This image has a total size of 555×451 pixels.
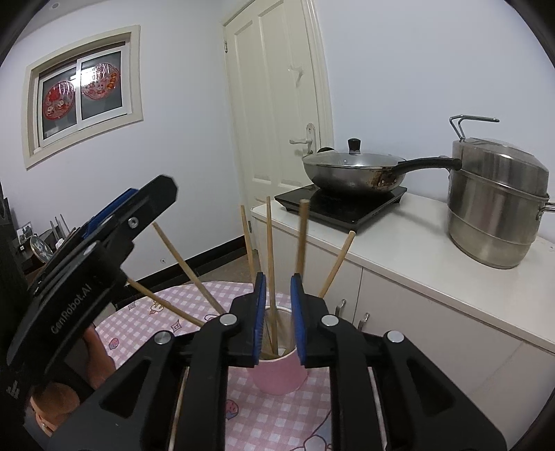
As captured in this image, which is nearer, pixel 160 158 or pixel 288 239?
pixel 288 239

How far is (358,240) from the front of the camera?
44.0 cm

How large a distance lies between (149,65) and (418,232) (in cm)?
181.5

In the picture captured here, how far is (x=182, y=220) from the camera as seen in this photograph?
61.58 inches

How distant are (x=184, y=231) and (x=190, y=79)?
119.5cm

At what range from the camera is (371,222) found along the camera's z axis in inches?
19.87

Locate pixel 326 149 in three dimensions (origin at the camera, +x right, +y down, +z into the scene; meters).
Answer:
(0.188, -0.290, 0.762)

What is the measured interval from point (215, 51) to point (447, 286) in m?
1.947

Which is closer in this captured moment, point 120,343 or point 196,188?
point 120,343

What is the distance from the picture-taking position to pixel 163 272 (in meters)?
1.546

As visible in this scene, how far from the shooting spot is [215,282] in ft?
1.535

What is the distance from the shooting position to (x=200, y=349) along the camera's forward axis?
6.5 cm

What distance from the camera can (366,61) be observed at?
0.593 metres

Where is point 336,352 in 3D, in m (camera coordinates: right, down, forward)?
(0.022, 0.046, 0.067)

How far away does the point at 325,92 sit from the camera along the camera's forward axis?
2.621ft

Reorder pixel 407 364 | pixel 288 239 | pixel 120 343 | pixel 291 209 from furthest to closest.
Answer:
1. pixel 291 209
2. pixel 288 239
3. pixel 120 343
4. pixel 407 364

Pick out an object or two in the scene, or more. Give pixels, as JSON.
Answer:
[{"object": "window", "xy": [83, 101]}]

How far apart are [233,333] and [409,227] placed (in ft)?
1.719
